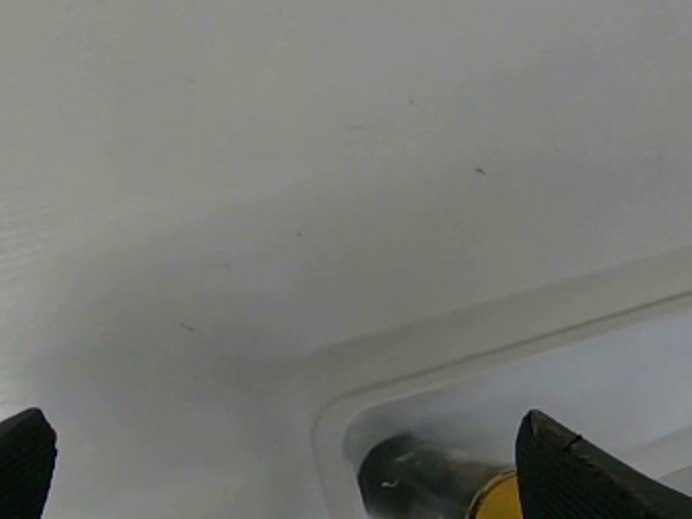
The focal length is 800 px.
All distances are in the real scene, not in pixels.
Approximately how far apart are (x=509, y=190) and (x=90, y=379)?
21.6cm

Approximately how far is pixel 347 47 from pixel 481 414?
0.182m

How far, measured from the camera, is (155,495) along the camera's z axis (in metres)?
0.328

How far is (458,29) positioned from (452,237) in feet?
0.331

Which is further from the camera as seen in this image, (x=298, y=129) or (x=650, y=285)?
(x=650, y=285)

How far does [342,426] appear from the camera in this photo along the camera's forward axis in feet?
1.153

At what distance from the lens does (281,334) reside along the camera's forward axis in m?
0.354

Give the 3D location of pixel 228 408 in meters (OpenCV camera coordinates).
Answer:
(-0.051, 0.065, 0.343)

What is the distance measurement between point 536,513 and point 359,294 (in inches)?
9.49

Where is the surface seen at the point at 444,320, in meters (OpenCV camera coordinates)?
(0.046, 0.029, 0.379)

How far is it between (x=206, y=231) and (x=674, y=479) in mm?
265

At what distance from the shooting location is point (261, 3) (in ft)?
1.210

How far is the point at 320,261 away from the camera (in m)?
0.363

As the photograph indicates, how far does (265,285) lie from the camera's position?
0.354 m

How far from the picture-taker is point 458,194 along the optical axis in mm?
388

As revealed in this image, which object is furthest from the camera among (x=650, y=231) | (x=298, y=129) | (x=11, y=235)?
(x=650, y=231)

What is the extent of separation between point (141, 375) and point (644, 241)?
26.1 cm

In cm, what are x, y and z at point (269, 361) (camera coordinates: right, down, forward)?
(-3.4, 4.5, 35.1)

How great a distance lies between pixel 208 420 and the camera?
339mm

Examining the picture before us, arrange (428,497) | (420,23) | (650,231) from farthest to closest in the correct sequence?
(650,231) > (420,23) > (428,497)

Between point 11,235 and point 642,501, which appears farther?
point 11,235

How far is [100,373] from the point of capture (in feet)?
1.074

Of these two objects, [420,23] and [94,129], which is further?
[420,23]
